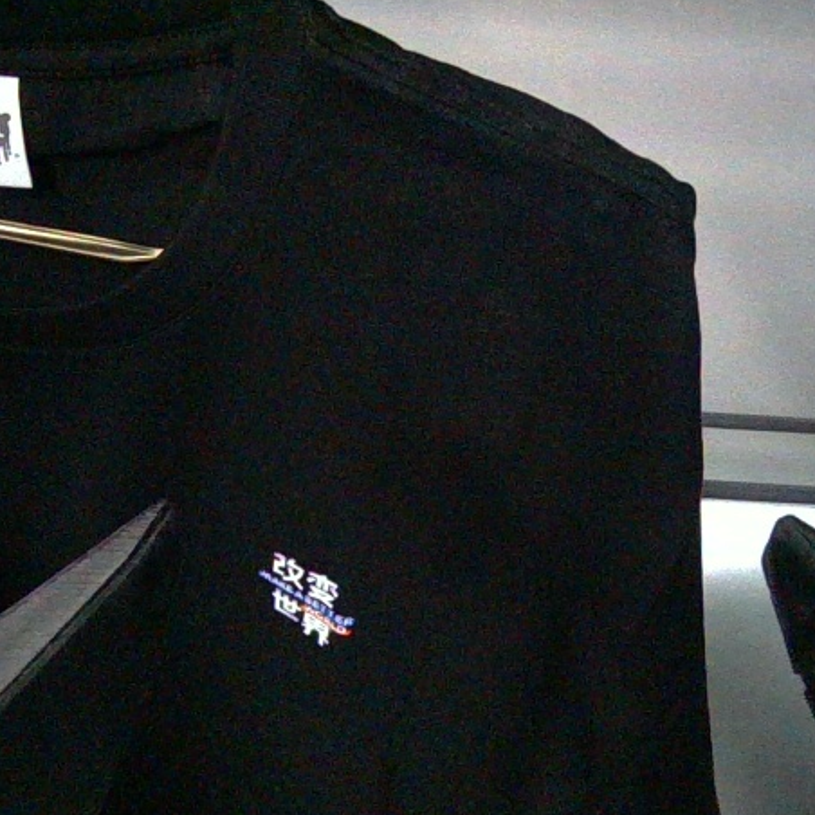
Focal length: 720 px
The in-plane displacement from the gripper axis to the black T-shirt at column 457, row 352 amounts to 0.01 meters to the right and 0.03 meters down.
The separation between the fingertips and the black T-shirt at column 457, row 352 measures 0.13 meters.
